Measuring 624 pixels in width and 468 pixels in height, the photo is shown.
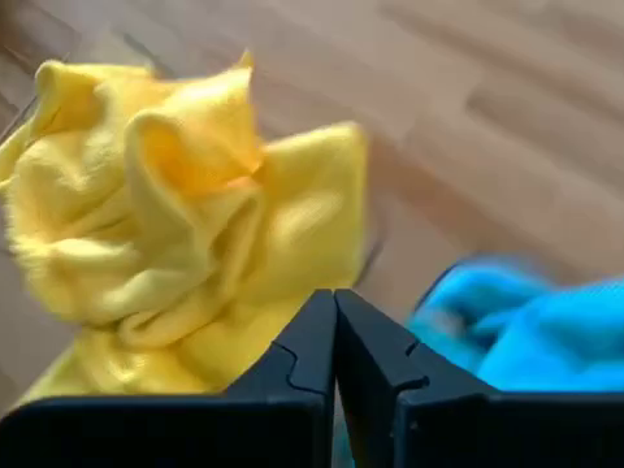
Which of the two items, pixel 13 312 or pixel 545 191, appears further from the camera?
pixel 13 312

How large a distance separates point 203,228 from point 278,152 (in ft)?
0.191

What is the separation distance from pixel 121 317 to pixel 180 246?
0.185ft

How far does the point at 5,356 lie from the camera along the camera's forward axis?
1.181 ft

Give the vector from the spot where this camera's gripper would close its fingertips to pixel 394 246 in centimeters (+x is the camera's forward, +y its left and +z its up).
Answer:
(21.5, -5.6, 0.9)

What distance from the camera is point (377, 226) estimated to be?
33.1cm

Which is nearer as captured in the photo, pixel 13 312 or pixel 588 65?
pixel 588 65

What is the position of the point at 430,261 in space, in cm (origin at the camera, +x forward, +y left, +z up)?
(31.7, -8.8, -2.1)

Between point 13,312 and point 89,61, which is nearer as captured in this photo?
point 13,312

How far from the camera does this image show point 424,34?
0.364 m

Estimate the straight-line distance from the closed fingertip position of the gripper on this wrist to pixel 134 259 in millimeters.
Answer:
170

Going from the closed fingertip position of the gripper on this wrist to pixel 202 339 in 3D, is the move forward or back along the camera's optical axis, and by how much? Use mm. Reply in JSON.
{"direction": "forward", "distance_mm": 123}

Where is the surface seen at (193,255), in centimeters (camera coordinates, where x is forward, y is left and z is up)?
(22.1, 6.3, -1.1)

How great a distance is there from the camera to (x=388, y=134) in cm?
34.8

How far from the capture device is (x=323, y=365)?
0.216 ft

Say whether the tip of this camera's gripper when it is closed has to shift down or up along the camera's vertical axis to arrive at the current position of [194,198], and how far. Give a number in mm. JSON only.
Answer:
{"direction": "up", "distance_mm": 38}

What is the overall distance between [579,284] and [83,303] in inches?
12.65

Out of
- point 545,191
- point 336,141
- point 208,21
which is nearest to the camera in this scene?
point 336,141

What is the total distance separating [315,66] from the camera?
0.375 metres

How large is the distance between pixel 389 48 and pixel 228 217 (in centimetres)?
23.2

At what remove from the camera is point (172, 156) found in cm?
21.9

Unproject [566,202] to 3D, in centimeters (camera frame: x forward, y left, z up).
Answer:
(31.1, -18.5, 2.3)

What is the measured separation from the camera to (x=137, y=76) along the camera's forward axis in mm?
291

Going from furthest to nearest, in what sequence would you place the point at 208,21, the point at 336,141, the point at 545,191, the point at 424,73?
the point at 208,21 > the point at 424,73 > the point at 545,191 > the point at 336,141

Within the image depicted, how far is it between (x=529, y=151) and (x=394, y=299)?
0.153 meters

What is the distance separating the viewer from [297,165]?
0.230 m

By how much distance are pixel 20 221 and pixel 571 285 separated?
36.1 cm
